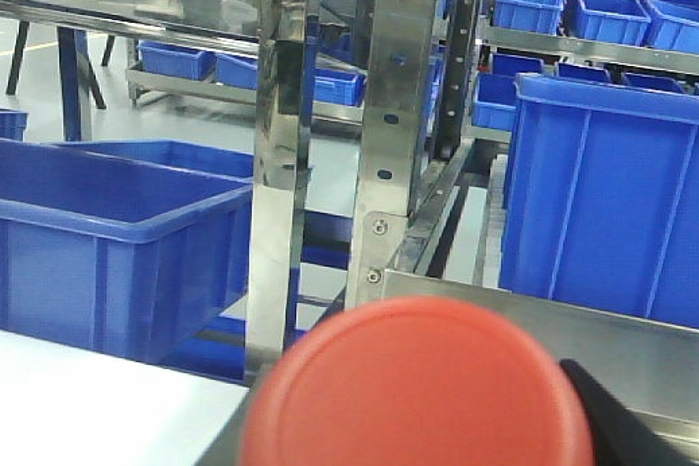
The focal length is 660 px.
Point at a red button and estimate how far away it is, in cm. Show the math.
Location: (419, 439)
Edges: (244, 437), (589, 437)
Span in the image = 589 - 244 = 345 px
Actual span ≈ 4.0 cm
Depth = focal length × actual span / span in the image = 660 × 4.0 / 345 = 7.7 cm
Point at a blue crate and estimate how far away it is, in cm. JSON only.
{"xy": [116, 264], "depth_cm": 63.8}
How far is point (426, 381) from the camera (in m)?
0.080
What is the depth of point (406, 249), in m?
0.531
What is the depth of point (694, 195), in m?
0.442
